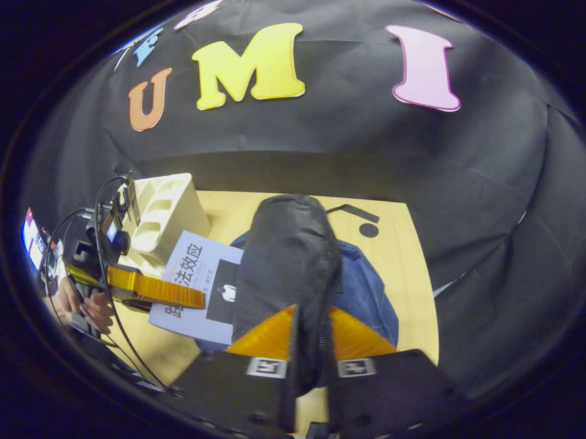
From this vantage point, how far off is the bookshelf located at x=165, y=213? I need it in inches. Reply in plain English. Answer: The estimated depth of the bookshelf located at x=165, y=213 from the camera is 16.8 in.
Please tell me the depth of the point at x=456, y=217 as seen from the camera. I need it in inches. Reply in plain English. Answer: The range from the camera to the point at x=456, y=217 is 18.9 in.
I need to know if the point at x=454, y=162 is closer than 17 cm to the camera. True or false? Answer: False
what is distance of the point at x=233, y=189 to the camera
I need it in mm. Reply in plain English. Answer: The range from the camera to the point at x=233, y=189 is 745 mm.
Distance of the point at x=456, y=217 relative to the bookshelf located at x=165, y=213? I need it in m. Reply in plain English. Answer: The real-world distance between the bookshelf located at x=165, y=213 and the point at x=456, y=217 is approximately 0.828 m.
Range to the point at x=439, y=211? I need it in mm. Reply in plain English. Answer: The camera sees the point at x=439, y=211 at a depth of 506 mm.
